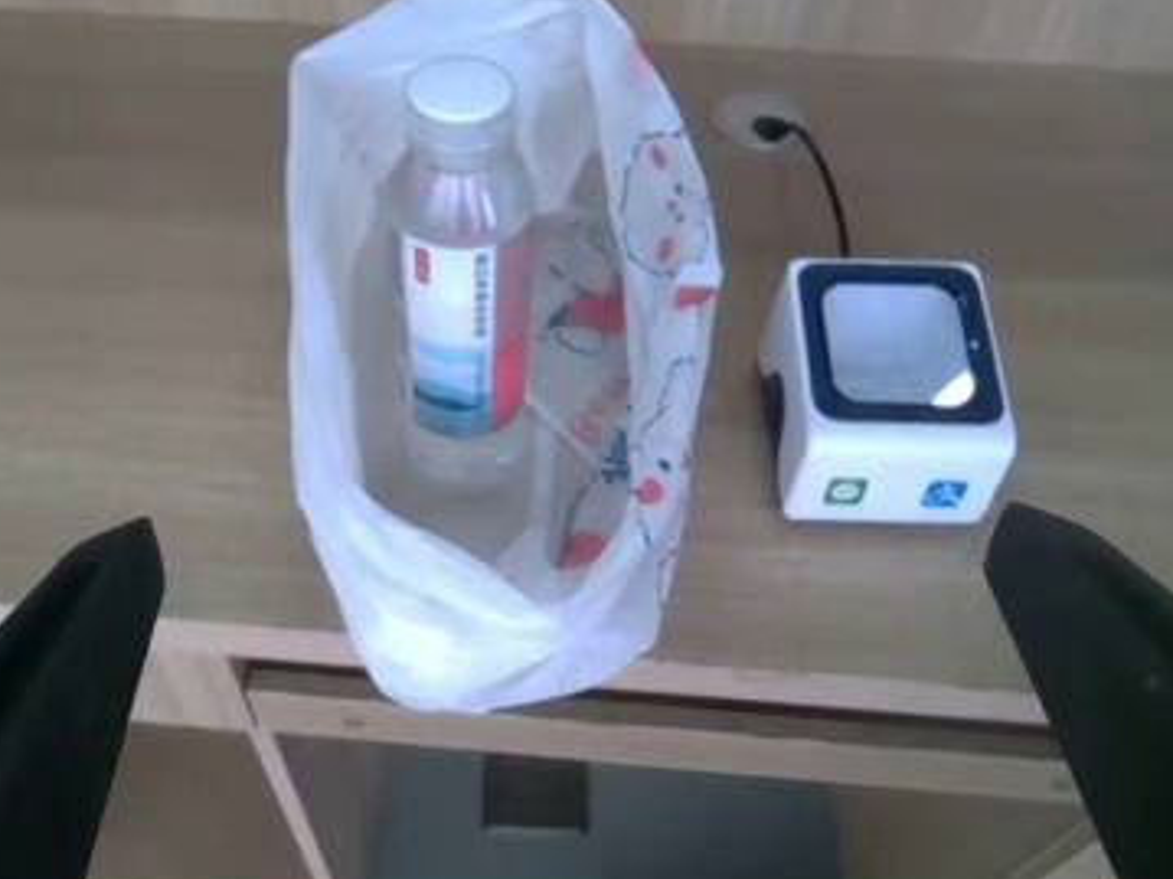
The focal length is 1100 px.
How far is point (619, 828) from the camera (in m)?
1.15
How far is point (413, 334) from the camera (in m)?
0.43
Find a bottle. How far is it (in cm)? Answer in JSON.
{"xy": [459, 194], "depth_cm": 37.4}
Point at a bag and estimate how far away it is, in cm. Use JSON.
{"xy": [495, 635], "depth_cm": 40.2}
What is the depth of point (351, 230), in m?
0.52
